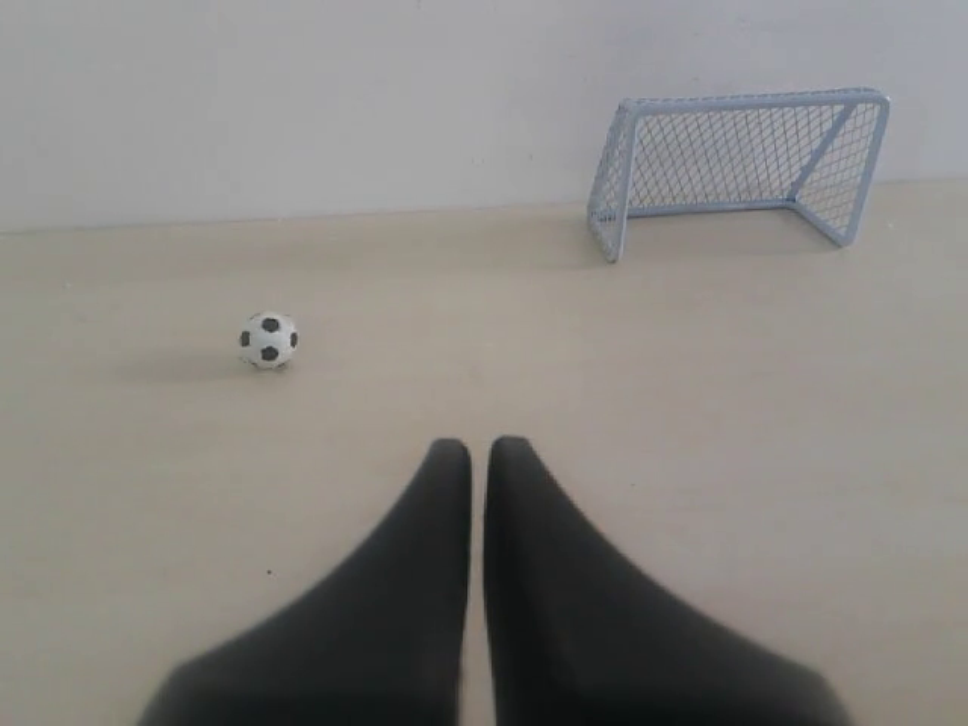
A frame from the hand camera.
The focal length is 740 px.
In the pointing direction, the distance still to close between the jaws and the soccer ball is 33.8 cm.
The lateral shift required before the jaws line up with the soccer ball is 13.7 cm to the left.
